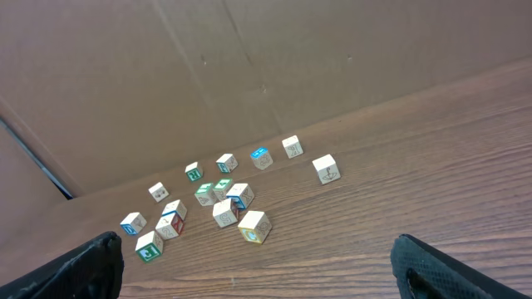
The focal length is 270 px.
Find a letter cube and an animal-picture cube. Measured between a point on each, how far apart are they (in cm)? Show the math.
Letter cube: at (253, 225), depth ~ 35.8 cm
Animal-picture cube: at (148, 248), depth ~ 42.6 cm
Gap in the image plane ~ 18.0 cm
Depth gap = 42.6 - 35.8 = 6.8 cm
Distance = sqrt(gap in the image plane**2 + depth gap**2) = sqrt(18.0**2 + 6.8**2) = 19.2 cm
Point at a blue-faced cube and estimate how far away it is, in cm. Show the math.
Pixel: (134, 223)
Opposite edges: (125, 231), (141, 215)
Apparent size = sqrt((141 - 125)**2 + (231 - 215)**2) = 23 px
True size ~ 4.2 cm
Depth = focal length * true size / apparent size = 270 * 4.2 / 23 = 49.3 cm
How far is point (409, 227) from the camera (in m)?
0.290
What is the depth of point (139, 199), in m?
0.676
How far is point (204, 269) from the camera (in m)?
0.365
